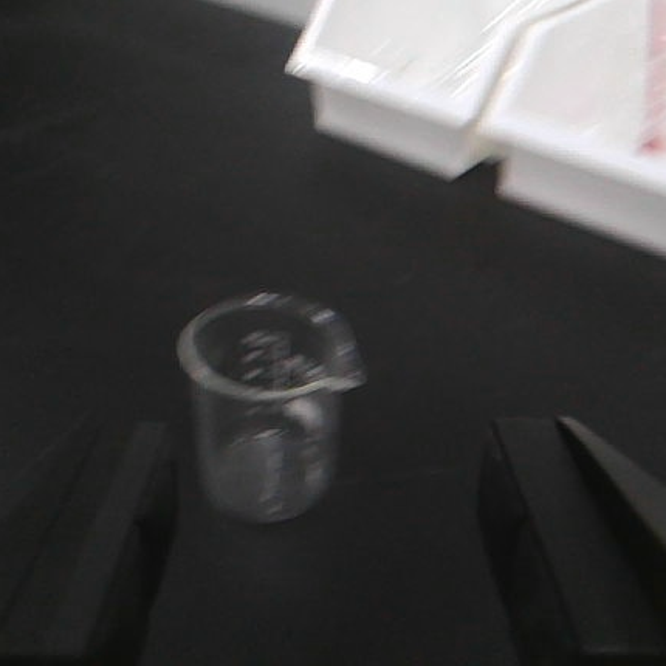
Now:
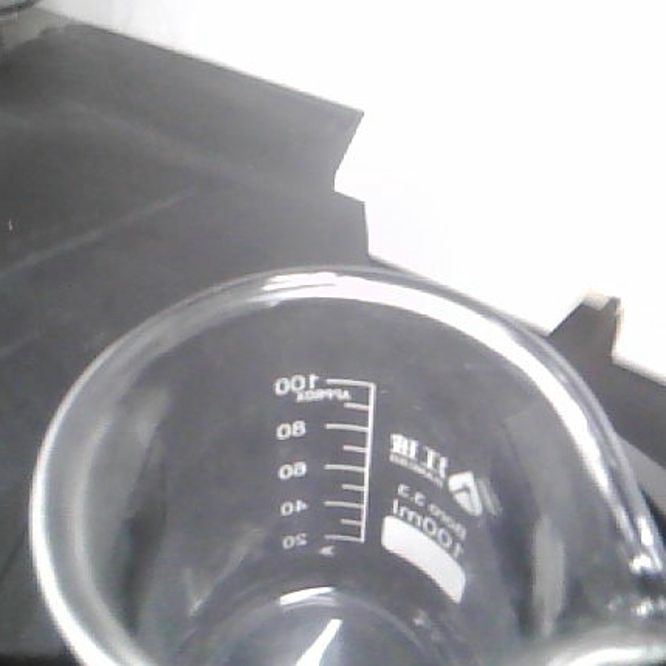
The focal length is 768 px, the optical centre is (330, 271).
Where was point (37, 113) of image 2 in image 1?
[32, 20]
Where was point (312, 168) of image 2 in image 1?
[272, 62]
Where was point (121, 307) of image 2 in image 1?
[122, 150]
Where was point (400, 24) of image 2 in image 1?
out of view
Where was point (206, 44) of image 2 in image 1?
out of view
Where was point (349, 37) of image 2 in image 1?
out of view
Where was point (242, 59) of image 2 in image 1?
out of view
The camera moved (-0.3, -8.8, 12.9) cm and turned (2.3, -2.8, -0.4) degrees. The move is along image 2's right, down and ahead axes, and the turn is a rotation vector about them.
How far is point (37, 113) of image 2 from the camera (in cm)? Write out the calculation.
Same point in image 1: (32, 20)
Lens distortion: small
With the camera's turn undone = (32, 20) rotated by (-2.3, 2.8, 0.4) degrees = (79, 56)
Parallax in y = 56 − 113 = -57 px
Pixels from centre = 56 − 271 = -215 px
Depth = (focal length × move down − pixels from centre × move ahead) / parallax = (768 × (-8.8) − (-215) × 12.9) / (-57) = (-6758.4 − (-2773.5)) / (-57) = -3984.9 / (-57) = 69.9 cm
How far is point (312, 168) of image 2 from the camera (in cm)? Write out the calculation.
Same point in image 1: (272, 62)
Lens distortion: small
With the camera's turn undone = (272, 62) rotated by (-2.3, 2.8, 0.4) degrees = (311, 95)
Parallax in y = 95 − 168 = -73 px
Pixels from centre = 95 − 271 = -176 px
Depth = (focal length × move down − pixels from centre × move ahead) / parallax = (768 × (-8.8) − (-176) × 12.9) / (-73) = (-6758.4 − (-2270.4)) / (-73) = -4488 / (-73) = 61.5 cm
